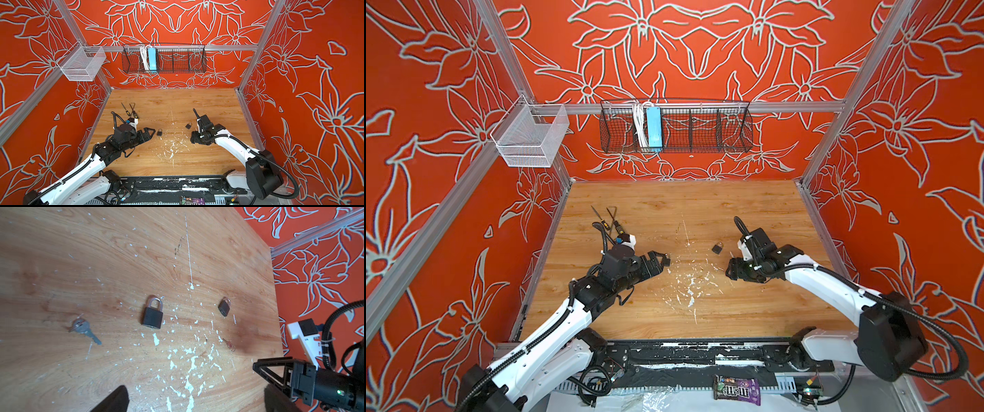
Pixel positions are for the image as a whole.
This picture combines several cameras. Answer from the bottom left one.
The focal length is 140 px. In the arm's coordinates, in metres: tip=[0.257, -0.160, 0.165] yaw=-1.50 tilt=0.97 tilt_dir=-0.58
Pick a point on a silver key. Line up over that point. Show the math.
Silver key: pixel (83, 328)
Going straight down, the gripper lands at: (123, 370)
Error right in the picture ≈ -0.055 m
Error up in the picture ≈ 0.053 m
Picture right, in the arm's axes = (cos(yaw), sin(yaw)) = (cos(-1.50), sin(-1.50)) = (0.071, -0.997)
Picture up, in the arm's axes = (-sin(yaw), cos(yaw)) = (0.997, 0.071)
Move = error right × picture right + error up × picture up = -0.055 × (0.071, -0.997) + 0.053 × (0.997, 0.071) = (0.049, 0.059) m
Target = tip + move = (0.257, -0.160) + (0.049, 0.059) = (0.306, -0.101) m
Length of the move = √(0.049² + 0.059²) = 0.077 m
Already lined up (within 0.02 m)? 0.077 ≥ 0.02, so no
